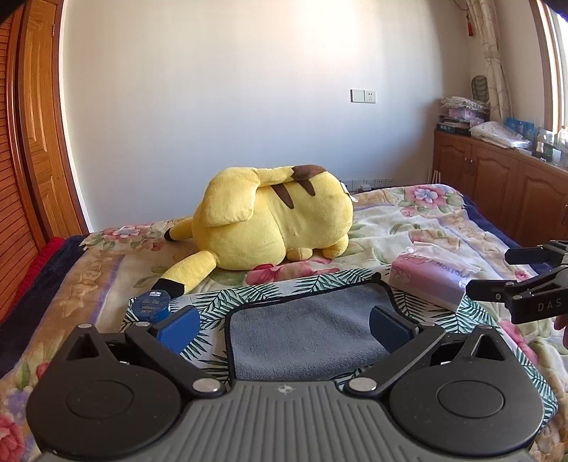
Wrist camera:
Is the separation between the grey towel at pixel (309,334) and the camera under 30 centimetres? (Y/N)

N

